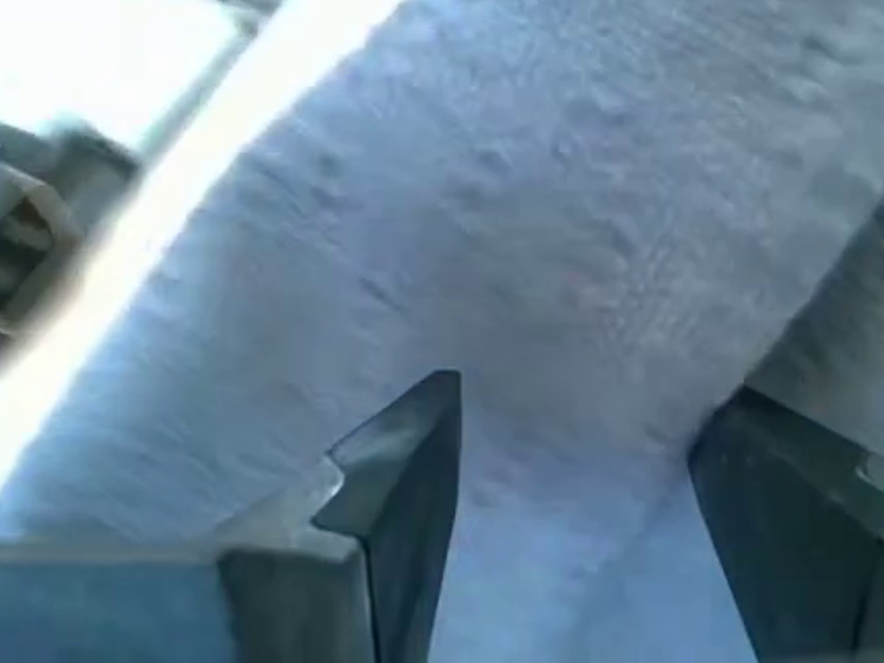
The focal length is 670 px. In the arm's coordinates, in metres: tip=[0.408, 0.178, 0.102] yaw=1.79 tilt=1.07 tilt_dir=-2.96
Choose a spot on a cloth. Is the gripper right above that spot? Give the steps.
Cloth: pixel (711, 155)
Going straight down, the gripper lands at: (577, 408)
Error right in the image ≈ 0.016 m
Error up in the image ≈ 0.021 m
Image right, in the arm's axes = (cos(yaw), sin(yaw)) = (cos(1.79), sin(1.79)) = (-0.217, 0.976)
Image up, in the arm's axes = (-sin(yaw), cos(yaw)) = (-0.976, -0.217)
Move = error right × image right + error up × image up = 0.016 × (-0.217, 0.976) + 0.021 × (-0.976, -0.217) = (-0.024, 0.011) m
Target = tip + move = (0.408, 0.178) + (-0.024, 0.011) = (0.384, 0.189) m
Length of the move = √((-0.024)² + 0.011²) = 0.026 m
Lined up (within 0.02 m)? 0.026 ≥ 0.02, so no
